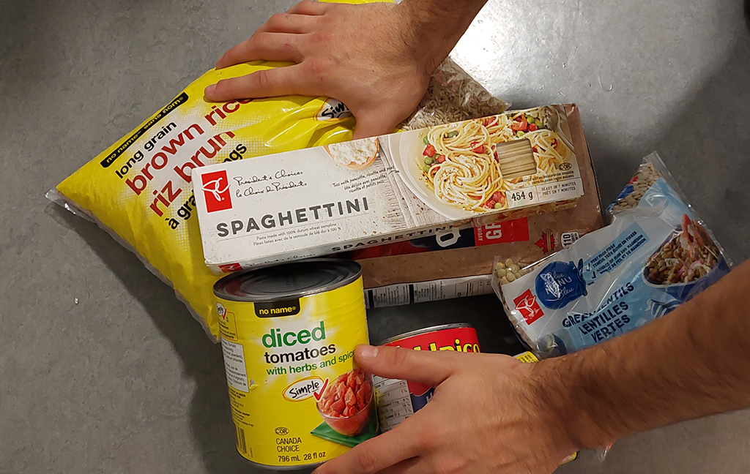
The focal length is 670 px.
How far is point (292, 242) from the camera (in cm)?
44.2
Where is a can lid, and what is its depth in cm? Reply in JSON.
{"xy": [287, 281], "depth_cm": 46.5}
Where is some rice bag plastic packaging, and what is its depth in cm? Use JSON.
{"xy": [209, 138], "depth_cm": 47.6}
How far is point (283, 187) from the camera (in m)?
0.445
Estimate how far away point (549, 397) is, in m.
0.382
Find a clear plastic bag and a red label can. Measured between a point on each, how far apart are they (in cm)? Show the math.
Clear plastic bag: pixel (615, 271), depth ≈ 47.7 cm
Red label can: pixel (414, 391), depth ≈ 46.1 cm
Difference in the image plane ≈ 16.5 cm
Depth difference = 47.7 - 46.1 = 1.6 cm
Distance = √(difference in the image plane² + depth difference²) = √(16.5² + 1.6²) = 16.6 cm
